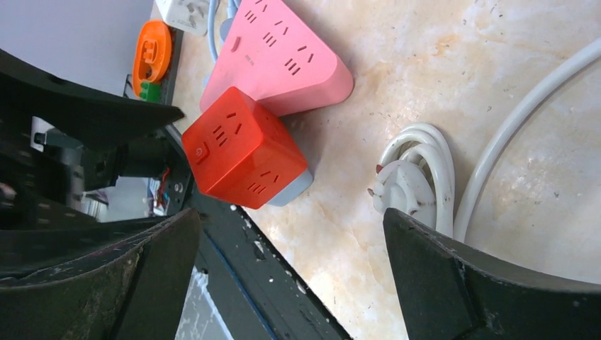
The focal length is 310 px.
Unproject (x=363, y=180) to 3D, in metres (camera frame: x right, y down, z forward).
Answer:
(0.047, 0.006, 0.226)

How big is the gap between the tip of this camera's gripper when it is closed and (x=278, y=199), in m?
0.12

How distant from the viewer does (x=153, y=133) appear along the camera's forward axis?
1.599 feet

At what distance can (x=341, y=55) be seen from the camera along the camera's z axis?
0.24 metres

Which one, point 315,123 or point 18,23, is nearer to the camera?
point 315,123

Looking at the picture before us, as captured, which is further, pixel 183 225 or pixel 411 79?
pixel 411 79

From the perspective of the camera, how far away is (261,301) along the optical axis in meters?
0.30

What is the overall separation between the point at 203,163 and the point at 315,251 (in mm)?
117

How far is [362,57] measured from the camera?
23.1cm

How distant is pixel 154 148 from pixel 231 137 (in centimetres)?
29.4

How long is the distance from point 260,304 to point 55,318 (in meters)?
0.27

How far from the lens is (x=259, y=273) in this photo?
1.010ft

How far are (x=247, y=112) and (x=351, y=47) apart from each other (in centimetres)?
10.2

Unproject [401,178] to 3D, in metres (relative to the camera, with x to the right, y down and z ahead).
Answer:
(0.055, 0.003, 0.167)

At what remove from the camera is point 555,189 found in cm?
14.7

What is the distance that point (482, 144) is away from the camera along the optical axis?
0.561ft

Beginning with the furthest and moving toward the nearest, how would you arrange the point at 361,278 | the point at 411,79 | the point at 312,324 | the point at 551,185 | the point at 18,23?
the point at 18,23, the point at 312,324, the point at 361,278, the point at 411,79, the point at 551,185

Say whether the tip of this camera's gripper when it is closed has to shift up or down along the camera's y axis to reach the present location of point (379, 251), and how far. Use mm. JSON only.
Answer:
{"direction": "down", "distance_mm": 35}

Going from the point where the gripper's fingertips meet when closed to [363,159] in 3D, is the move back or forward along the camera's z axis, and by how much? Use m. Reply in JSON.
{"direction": "forward", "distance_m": 0.078}

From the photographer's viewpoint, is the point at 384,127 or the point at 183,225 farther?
the point at 384,127

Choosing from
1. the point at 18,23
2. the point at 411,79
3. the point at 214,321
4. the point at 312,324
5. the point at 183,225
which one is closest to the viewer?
the point at 183,225

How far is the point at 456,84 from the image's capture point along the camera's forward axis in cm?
18.2

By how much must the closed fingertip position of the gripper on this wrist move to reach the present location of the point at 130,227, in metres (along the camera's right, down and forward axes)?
(-0.089, 0.010, 0.017)

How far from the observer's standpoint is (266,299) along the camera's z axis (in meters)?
0.30

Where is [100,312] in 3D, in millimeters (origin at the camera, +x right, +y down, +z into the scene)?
(-48, 34, 73)

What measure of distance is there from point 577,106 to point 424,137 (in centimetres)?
6.9

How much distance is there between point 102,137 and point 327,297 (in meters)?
0.21
